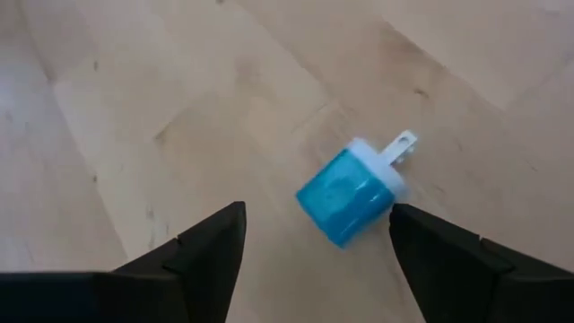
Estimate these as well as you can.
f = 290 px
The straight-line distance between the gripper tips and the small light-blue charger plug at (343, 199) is 1.6 cm.
